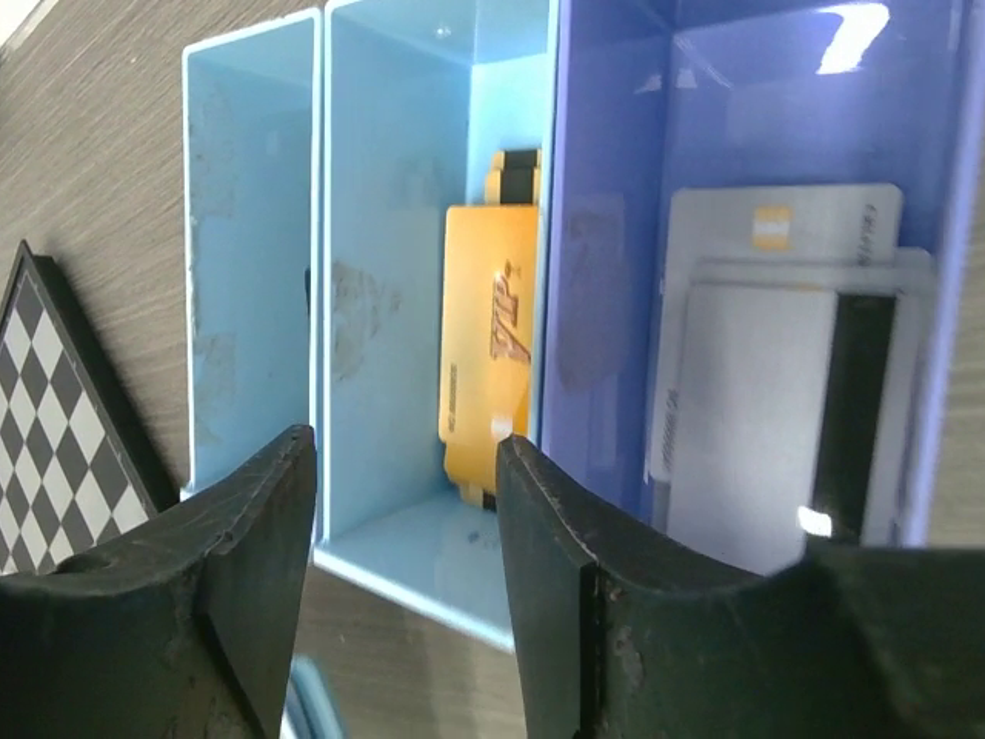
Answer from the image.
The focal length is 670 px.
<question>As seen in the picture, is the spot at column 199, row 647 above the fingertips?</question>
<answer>Nope</answer>
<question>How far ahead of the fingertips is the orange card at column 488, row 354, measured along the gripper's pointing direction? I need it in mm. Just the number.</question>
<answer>70</answer>
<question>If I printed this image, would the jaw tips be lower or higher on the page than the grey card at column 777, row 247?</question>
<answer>Lower</answer>
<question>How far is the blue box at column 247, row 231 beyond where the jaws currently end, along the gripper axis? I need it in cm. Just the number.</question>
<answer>12.4</answer>
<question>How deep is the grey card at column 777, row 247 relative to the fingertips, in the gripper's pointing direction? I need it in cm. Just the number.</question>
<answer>5.3</answer>
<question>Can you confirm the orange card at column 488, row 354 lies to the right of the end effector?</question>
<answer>Yep</answer>
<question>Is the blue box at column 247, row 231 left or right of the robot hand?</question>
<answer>left</answer>
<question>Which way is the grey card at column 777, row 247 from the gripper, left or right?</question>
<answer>right</answer>
